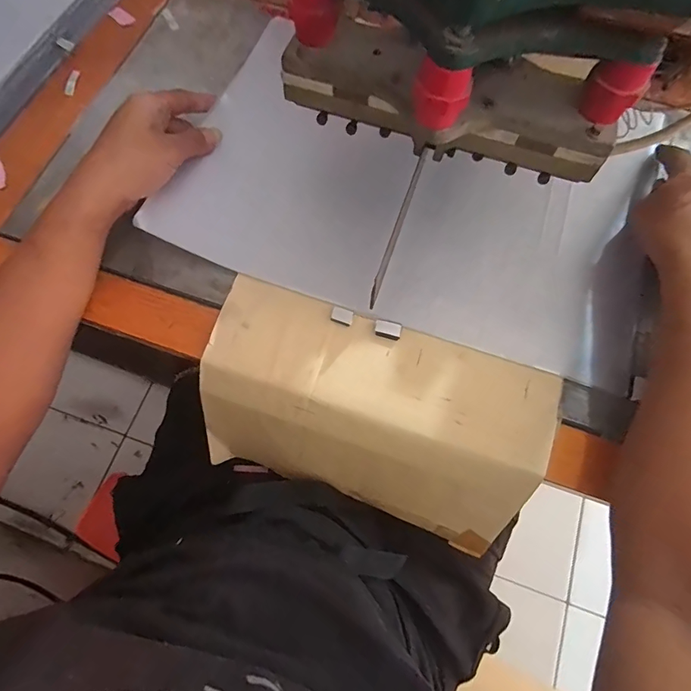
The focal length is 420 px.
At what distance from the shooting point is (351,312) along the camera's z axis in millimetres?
382

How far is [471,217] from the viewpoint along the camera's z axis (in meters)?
0.42

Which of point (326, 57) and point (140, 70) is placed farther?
point (140, 70)

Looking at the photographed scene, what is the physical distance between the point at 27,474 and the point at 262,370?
1.12m

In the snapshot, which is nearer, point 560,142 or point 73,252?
point 560,142

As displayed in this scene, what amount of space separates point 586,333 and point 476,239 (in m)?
0.13

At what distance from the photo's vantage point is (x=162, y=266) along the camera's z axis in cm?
40.4

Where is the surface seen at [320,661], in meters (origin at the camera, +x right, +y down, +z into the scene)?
(-0.017, 0.213, 0.286)

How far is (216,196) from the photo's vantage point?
1.433ft

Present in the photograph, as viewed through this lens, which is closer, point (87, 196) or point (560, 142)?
point (560, 142)

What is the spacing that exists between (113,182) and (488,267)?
13.45 inches

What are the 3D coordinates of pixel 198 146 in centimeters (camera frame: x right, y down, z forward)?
(-14.2, -19.2, 40.8)

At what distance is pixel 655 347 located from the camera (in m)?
0.32

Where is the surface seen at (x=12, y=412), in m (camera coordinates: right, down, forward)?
(-0.265, 0.053, 0.336)

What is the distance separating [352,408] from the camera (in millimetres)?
365

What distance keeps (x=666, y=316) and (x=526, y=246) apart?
13.1 cm

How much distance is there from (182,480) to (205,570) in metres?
0.19

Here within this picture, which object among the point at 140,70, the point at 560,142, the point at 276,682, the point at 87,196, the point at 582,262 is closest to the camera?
the point at 276,682

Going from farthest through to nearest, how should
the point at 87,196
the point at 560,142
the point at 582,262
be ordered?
1. the point at 582,262
2. the point at 87,196
3. the point at 560,142

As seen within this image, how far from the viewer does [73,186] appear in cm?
34.8

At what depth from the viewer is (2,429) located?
1.085 feet

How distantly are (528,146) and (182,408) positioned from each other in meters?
0.49

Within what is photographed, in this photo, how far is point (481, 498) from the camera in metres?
0.38
